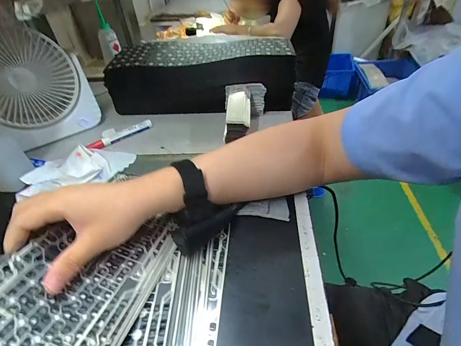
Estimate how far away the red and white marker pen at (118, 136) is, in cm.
51.4
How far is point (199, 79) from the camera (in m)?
0.505
